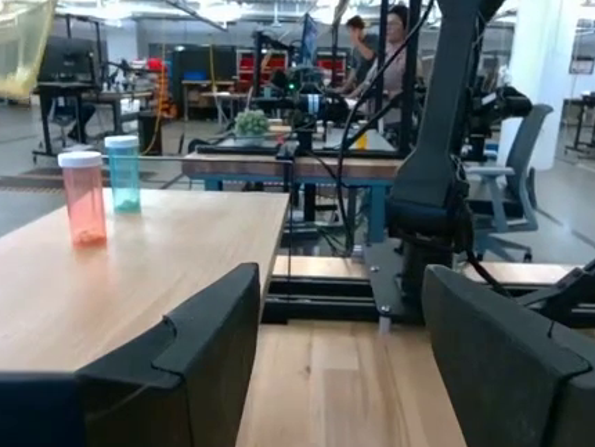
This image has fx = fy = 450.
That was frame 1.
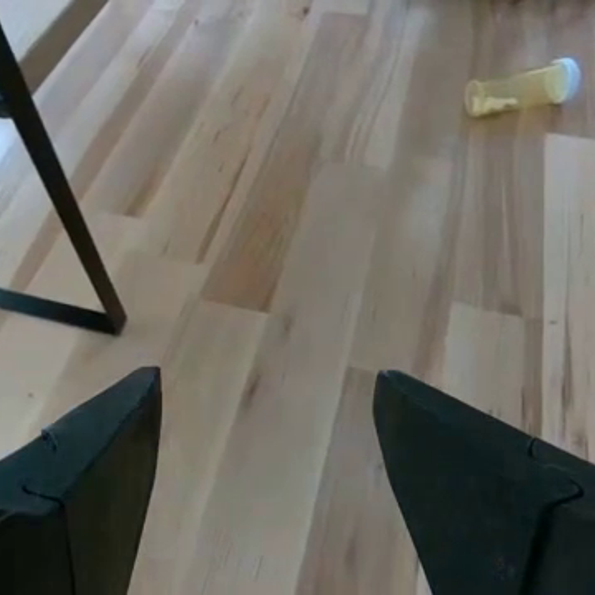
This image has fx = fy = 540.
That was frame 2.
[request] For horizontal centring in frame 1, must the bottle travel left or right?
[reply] right
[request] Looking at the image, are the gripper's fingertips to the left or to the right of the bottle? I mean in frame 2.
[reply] left
